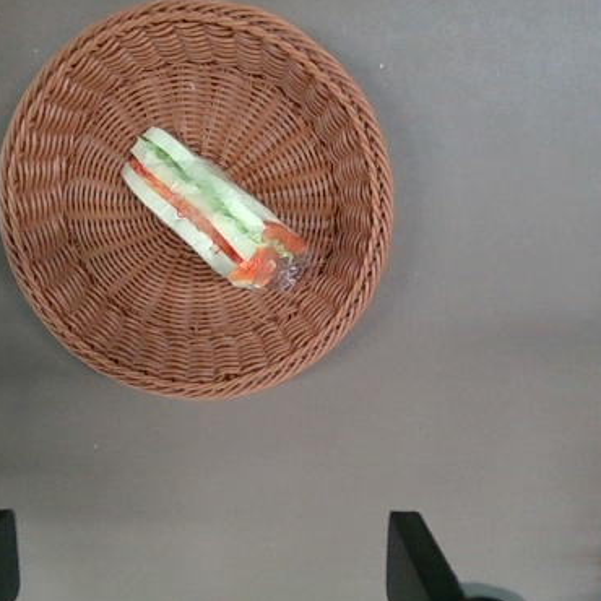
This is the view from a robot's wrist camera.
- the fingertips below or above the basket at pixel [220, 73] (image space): below
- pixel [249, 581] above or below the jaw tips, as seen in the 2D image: below
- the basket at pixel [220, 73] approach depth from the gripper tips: 35.2 centimetres
